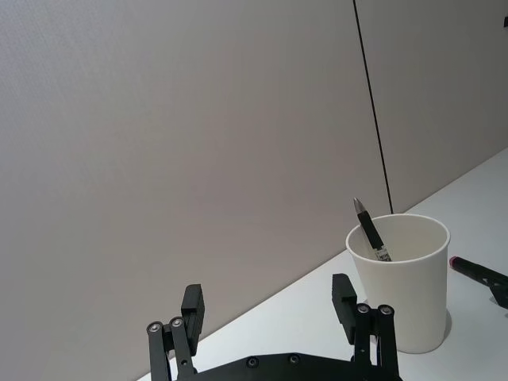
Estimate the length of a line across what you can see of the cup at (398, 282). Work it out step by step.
Real size ≈ 13.3 cm
Edges: (398, 214), (398, 348)
Size in the image = 348 - 214 = 134 px
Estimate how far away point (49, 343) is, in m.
0.318
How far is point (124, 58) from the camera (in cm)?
31.9
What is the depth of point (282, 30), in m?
0.401
